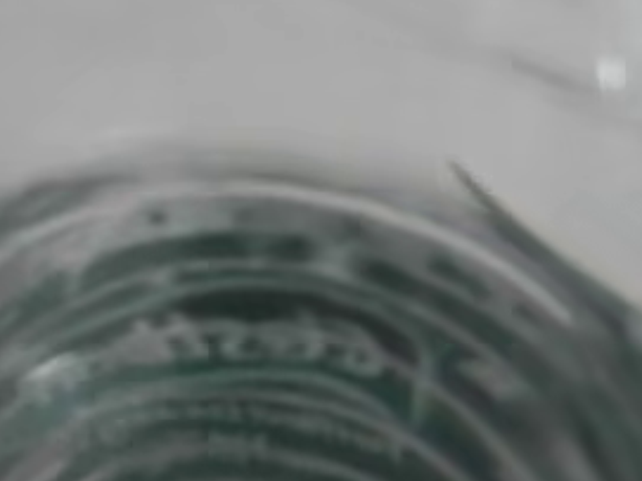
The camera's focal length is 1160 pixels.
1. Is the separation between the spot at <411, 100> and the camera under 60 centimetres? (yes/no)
Yes
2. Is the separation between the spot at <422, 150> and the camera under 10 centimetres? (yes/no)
No
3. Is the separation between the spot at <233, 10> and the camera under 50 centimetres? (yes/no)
Yes
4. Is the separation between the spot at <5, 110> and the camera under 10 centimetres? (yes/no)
No
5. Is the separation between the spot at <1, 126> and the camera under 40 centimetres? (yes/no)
Yes
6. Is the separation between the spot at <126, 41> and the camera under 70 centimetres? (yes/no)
Yes
